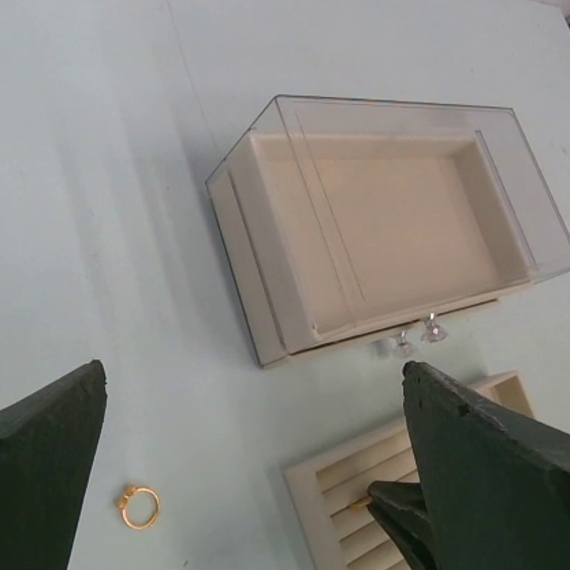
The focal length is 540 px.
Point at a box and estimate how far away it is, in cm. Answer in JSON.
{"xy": [372, 215], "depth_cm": 38.9}
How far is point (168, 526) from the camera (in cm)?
29.7
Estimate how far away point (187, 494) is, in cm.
30.7
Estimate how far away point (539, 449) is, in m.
0.085
